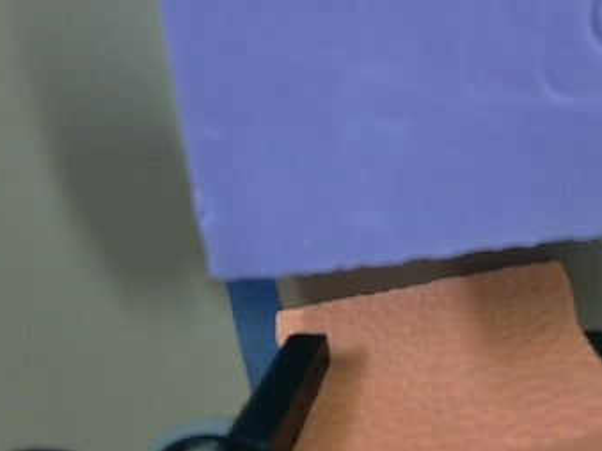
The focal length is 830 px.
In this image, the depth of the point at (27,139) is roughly 17 centimetres.
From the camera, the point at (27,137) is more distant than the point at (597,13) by 7 centimetres.
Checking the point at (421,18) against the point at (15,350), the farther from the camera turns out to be the point at (15,350).
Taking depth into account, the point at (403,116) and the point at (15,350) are 12 centimetres apart.
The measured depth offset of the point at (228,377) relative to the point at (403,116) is 8 centimetres.
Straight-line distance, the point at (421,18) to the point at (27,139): 10 centimetres.
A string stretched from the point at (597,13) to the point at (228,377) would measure 12 centimetres.
